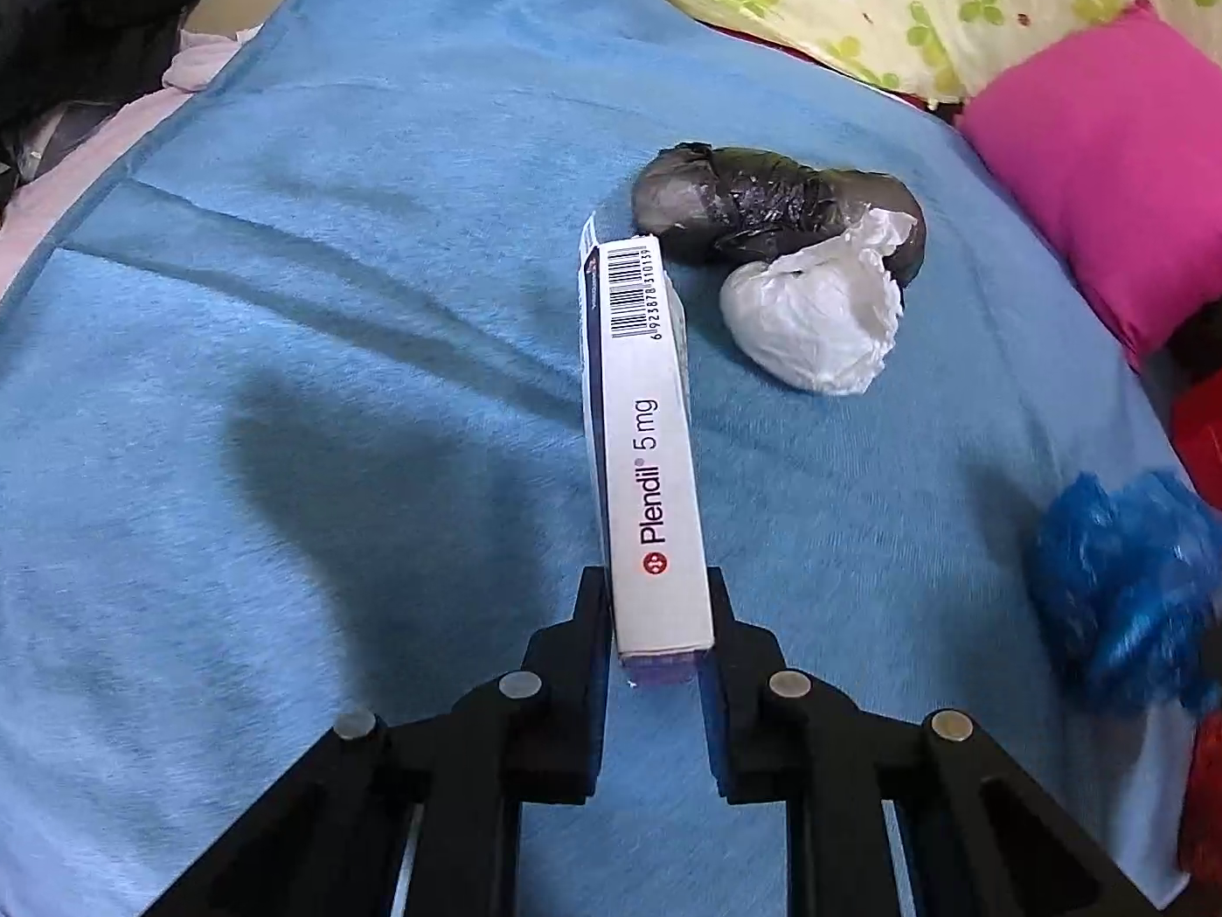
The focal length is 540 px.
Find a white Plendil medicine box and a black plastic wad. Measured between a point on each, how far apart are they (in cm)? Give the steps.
White Plendil medicine box: pixel (647, 441), depth ≈ 10.1 cm
Black plastic wad: pixel (769, 201), depth ≈ 17.4 cm
Difference in the image plane ≈ 9.8 cm
Depth difference = 17.4 - 10.1 = 7.3 cm
Total distance = √(difference in the image plane² + depth difference²) = √(9.8² + 7.3²) = 12.2 cm
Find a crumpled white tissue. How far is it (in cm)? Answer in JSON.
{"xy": [817, 319], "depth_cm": 14.6}
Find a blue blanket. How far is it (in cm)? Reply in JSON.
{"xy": [297, 371], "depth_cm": 13.8}
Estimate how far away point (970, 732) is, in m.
0.061
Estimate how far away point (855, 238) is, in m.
0.135
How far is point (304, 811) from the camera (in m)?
0.048
